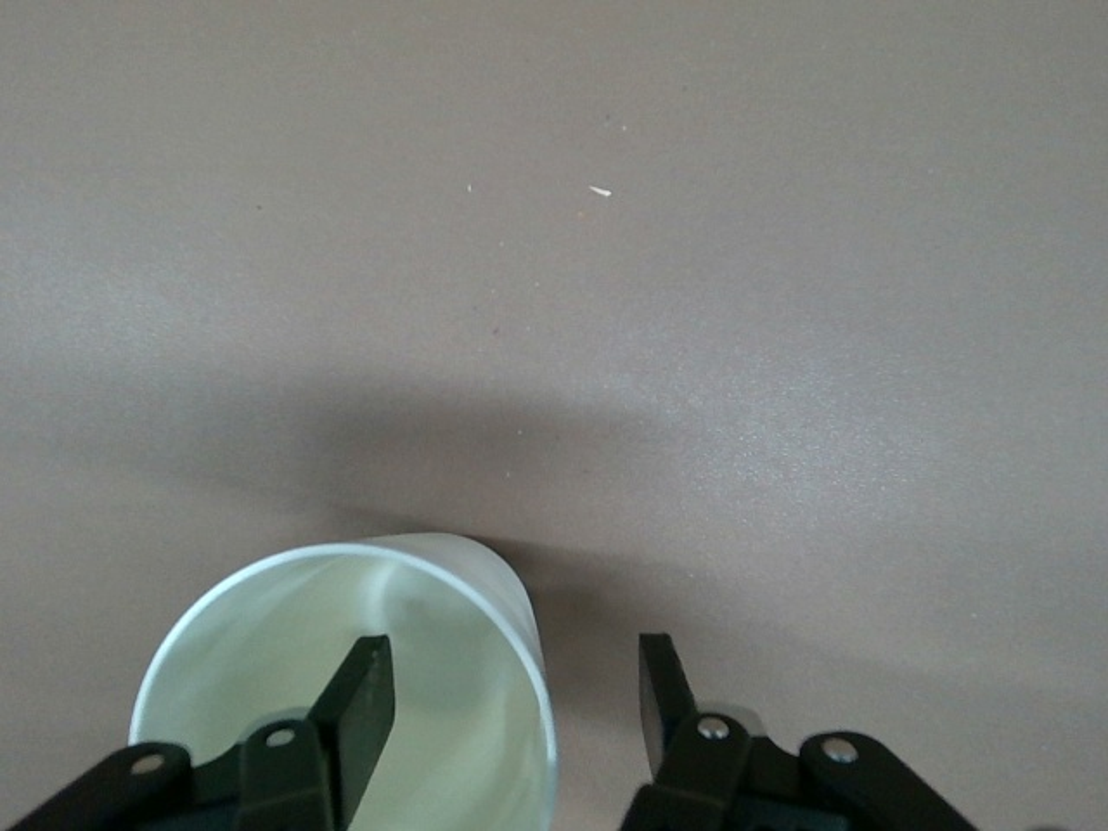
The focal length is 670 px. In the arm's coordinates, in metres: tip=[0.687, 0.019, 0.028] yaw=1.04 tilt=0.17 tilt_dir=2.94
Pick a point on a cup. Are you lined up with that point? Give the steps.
Cup: at (248, 658)
Where the gripper would land: (526, 627)
Offset right in the image ≈ -0.057 m
Offset up in the image ≈ 0.007 m (as if seen from straight overhead; perspective puts the point's pixel below the landing spot)
Image right, in the arm's axes = (cos(yaw), sin(yaw)) = (cos(1.04), sin(1.04)) = (0.506, 0.862)
Image up, in the arm's axes = (-sin(yaw), cos(yaw)) = (-0.862, 0.506)
Move = offset right · image right + offset up · image up = -0.057 · (0.506, 0.862) + 0.007 · (-0.862, 0.506) = (-0.035, -0.046) m
Goal = tip + move = (0.687, 0.019) + (-0.035, -0.046) = (0.652, -0.027) m
Length of the move = √((-0.035)² + (-0.046)²) = 0.058 m
Lined up (within 0.02 m)? 0.058 ≥ 0.02, so no
